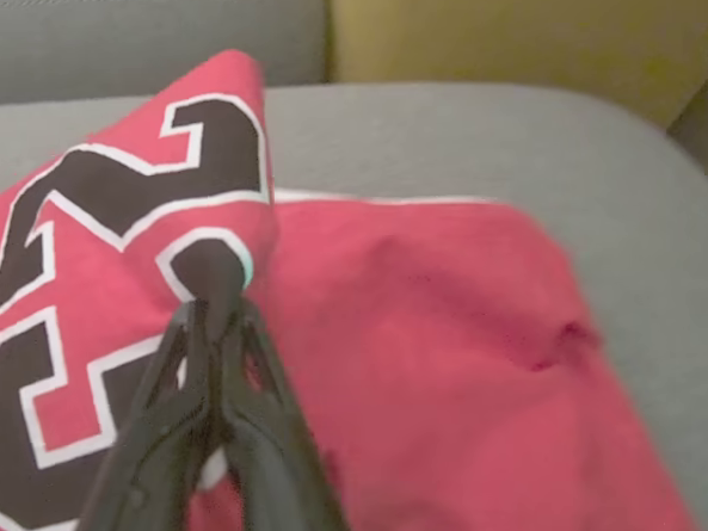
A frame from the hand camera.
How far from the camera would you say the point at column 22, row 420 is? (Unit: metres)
Its depth is about 0.100 metres.
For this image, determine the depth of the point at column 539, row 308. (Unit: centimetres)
Somewhere near 21.1 centimetres.
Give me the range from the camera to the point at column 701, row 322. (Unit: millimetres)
The camera is 281 millimetres from the point at column 701, row 322.
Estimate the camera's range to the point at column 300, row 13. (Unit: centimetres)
Somewhere near 48.4 centimetres.
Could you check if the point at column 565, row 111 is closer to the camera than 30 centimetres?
no
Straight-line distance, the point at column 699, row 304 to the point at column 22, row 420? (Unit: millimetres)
It's about 277 millimetres.
